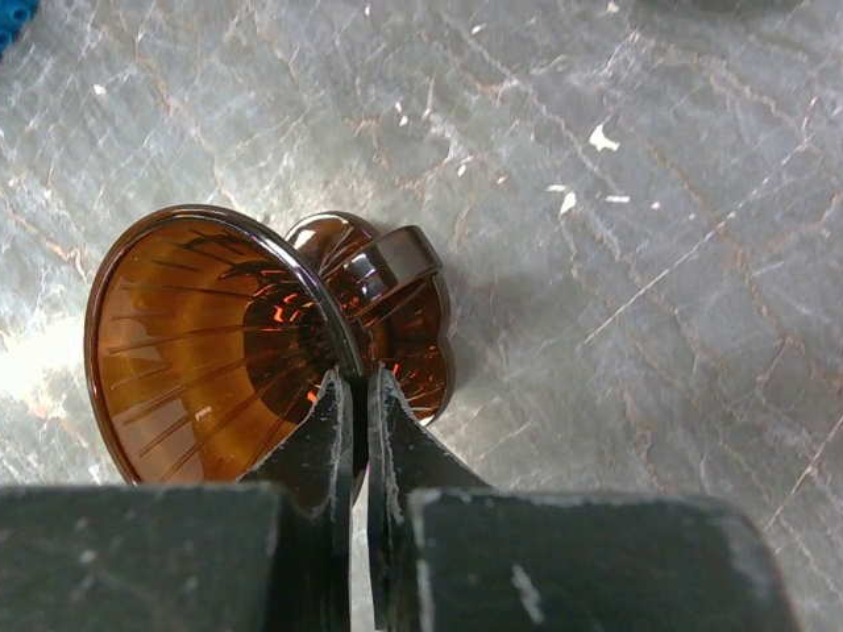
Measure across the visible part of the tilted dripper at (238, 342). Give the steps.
Real size ≈ 11.4 cm
Edges: (84, 345), (445, 338)
Size in the image = √((445 - 84)² + (345 - 338)²) = 361 px
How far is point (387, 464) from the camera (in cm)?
8.5
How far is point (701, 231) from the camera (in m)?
0.202
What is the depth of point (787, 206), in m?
0.193
